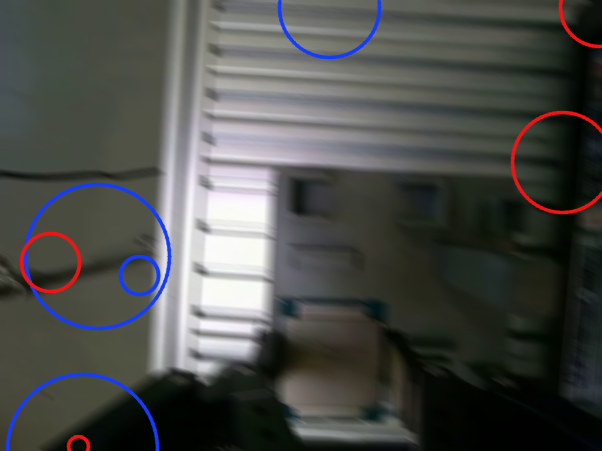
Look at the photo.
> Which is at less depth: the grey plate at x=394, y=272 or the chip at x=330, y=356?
The chip
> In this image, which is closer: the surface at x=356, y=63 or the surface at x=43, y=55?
The surface at x=356, y=63
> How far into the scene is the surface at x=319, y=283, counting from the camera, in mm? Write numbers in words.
Three hundred thirty millimetres
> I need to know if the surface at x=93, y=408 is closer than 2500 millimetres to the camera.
Yes
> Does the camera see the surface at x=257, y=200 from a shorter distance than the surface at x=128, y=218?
Yes
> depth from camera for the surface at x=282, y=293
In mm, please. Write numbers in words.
Three hundred thirty millimetres
